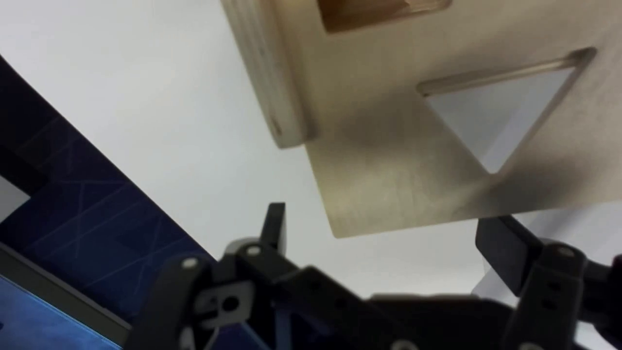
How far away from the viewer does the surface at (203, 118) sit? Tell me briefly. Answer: The z-distance from the camera to the surface at (203, 118) is 24.6 centimetres.
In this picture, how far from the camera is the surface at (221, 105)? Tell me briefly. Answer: From where the picture was taken, the surface at (221, 105) is about 23.8 centimetres away.
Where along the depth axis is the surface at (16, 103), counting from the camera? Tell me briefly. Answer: Seen from the camera, the surface at (16, 103) lies at a depth of 112.2 centimetres.
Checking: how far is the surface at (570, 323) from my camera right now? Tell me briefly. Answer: From the viewpoint of this photo, the surface at (570, 323) is 7.8 centimetres away.
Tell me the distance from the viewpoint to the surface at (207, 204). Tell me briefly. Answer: Seen from the camera, the surface at (207, 204) lies at a depth of 29.5 centimetres.
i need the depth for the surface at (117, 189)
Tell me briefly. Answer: Relative to the camera, the surface at (117, 189) sits at a depth of 129.2 centimetres.
